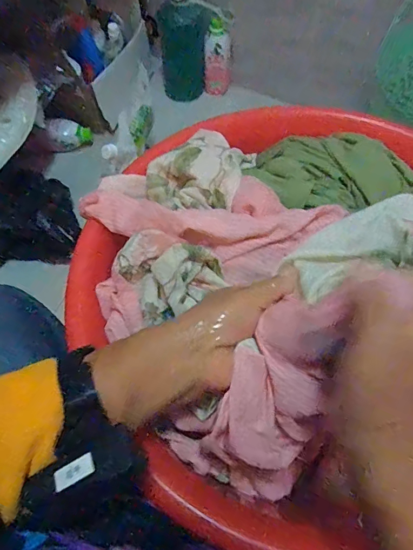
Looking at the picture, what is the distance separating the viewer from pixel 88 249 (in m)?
0.419

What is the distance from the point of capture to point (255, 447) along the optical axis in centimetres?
29.2

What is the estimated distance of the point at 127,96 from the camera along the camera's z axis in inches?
40.53

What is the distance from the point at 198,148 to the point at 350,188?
179mm

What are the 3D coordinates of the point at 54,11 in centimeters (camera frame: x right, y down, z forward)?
(-29.7, -51.7, 79.9)

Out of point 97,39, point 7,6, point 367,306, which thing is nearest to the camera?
point 367,306

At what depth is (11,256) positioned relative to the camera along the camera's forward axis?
2.890 feet

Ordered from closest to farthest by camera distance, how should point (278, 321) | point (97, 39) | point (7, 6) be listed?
point (278, 321) → point (7, 6) → point (97, 39)

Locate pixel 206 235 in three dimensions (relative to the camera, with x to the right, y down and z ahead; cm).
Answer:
(0.0, -3.7, 38.1)

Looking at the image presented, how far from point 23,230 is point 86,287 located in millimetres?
566

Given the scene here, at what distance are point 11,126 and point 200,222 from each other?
601 millimetres

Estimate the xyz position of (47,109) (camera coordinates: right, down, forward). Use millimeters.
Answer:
(-345, -359, 884)

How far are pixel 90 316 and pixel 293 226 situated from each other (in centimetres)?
21.3

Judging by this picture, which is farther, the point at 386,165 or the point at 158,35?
the point at 158,35

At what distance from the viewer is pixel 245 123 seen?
0.510 metres

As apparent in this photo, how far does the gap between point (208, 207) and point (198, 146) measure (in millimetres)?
76

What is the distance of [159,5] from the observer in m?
0.957

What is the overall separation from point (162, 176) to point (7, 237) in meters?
0.578

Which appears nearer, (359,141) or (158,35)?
(359,141)

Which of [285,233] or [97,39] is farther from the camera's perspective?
[97,39]

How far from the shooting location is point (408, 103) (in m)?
0.852

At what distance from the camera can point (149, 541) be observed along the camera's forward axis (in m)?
0.276

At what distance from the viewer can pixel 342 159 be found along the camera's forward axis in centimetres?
46.1
